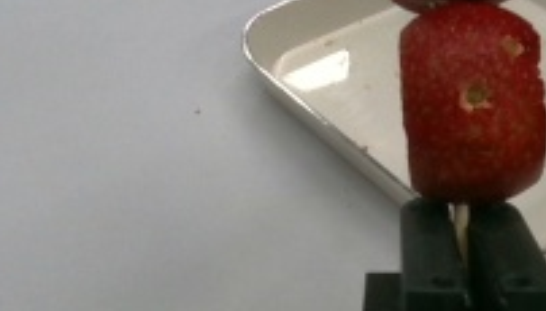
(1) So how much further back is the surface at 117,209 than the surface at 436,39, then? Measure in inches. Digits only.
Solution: 4.1
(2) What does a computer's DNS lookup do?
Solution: Turns domain names into IP addresses
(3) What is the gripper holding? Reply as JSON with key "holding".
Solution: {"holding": "a thin stick with red fruit-like pieces on it"}
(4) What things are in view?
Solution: A metal tray, red fruit-like pieces on a thin stick, black gripper fingers and a pale surface are in view.
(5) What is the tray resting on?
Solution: The tray is resting on a plain, pale grey-white surface.
